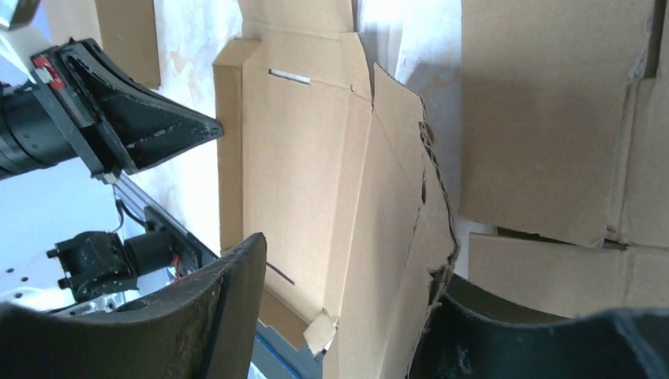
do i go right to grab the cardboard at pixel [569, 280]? yes
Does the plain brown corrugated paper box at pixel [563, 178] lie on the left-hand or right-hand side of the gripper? right
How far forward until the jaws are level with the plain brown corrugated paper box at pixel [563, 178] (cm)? 0.7 cm
